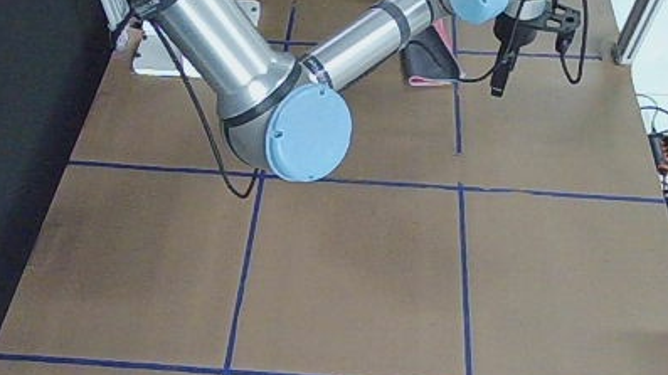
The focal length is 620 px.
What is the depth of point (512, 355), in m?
1.040
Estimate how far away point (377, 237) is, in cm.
117.2
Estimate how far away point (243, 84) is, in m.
0.699
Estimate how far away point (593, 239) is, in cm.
117.3
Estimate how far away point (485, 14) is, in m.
0.891
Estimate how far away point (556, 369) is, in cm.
102.9
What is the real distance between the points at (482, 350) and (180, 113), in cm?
79.7
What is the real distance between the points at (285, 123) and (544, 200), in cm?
70.5
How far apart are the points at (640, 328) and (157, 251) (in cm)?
87.0
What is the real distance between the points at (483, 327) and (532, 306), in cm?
9.9
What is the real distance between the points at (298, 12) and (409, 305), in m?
0.831
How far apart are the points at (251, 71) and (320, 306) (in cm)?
51.7
